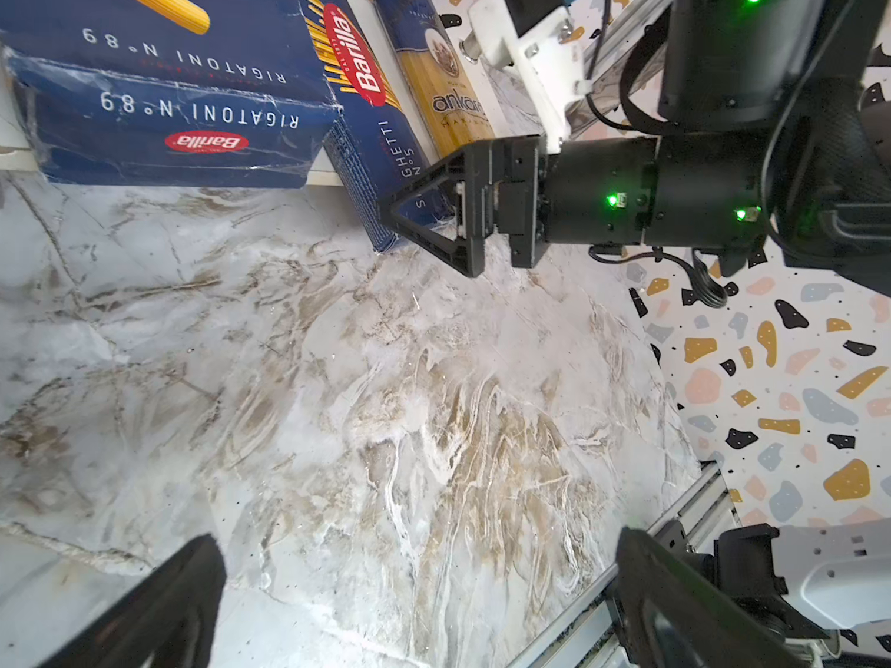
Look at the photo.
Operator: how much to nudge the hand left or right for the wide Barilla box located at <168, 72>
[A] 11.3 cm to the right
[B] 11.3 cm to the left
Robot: [B]
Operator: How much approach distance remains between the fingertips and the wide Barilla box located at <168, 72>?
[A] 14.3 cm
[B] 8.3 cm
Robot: [A]
